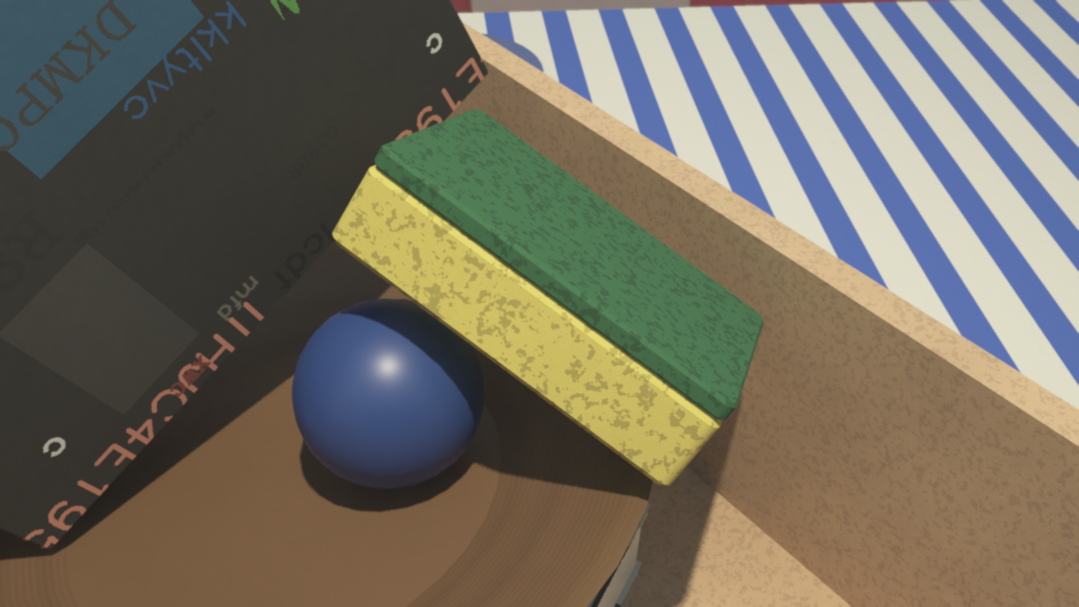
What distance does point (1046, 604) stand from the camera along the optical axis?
297 millimetres

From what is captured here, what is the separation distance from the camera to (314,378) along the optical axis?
29.8 cm

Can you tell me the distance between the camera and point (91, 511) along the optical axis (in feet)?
1.105

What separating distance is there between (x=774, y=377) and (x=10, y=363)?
0.224 meters

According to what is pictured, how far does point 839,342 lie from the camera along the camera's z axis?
0.319 metres

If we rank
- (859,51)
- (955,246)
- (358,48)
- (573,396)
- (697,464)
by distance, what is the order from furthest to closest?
(859,51) → (955,246) → (697,464) → (358,48) → (573,396)

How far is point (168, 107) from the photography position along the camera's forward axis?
277 mm

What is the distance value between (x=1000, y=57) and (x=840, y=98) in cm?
12.5

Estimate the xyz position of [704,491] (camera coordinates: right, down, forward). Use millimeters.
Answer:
(62, 70, 402)

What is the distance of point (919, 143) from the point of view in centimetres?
59.3

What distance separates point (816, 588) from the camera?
0.372 meters

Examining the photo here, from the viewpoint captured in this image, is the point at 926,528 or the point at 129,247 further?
the point at 926,528

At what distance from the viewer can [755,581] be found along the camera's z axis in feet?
1.224

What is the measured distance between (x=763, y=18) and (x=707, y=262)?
1.311 feet

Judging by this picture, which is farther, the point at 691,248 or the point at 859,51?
the point at 859,51

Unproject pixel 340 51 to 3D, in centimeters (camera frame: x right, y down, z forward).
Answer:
(-5.7, -7.2, 30.8)

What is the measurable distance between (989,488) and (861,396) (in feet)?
0.144
